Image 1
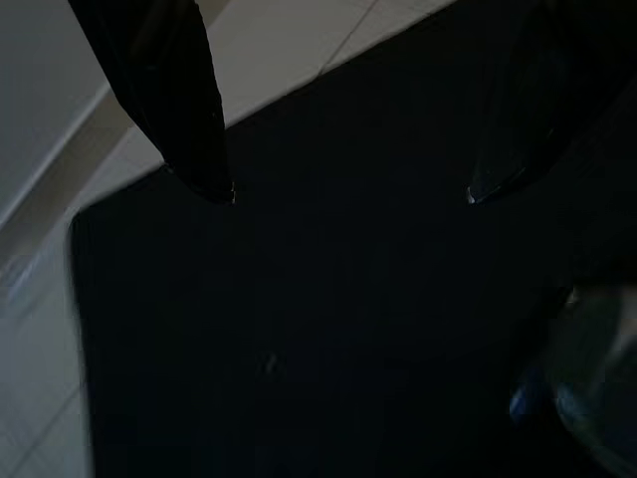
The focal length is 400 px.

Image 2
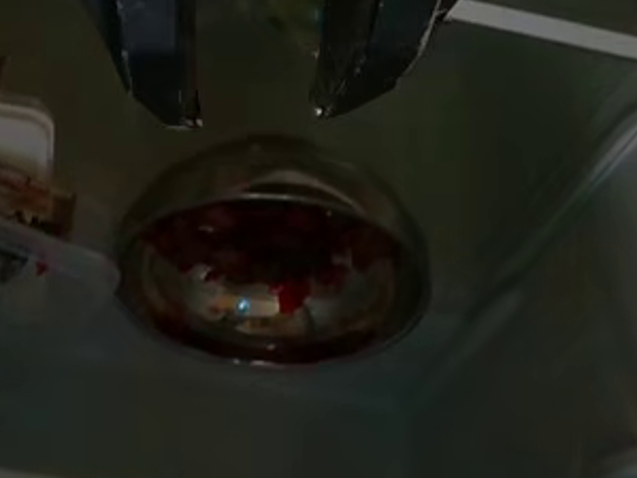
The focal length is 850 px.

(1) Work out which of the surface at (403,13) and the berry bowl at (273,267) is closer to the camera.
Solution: the surface at (403,13)
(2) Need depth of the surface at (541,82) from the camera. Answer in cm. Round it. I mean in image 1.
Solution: 7 centimetres
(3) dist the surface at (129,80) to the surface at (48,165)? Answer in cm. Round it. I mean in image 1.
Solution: 105 centimetres
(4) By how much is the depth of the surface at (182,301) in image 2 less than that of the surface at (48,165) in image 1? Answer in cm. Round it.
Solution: 41 centimetres
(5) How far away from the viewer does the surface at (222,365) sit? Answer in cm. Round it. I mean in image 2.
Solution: 57 centimetres
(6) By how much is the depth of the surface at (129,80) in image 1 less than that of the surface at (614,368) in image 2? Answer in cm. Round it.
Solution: 40 centimetres
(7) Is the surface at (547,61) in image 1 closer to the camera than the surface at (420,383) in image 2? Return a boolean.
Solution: true
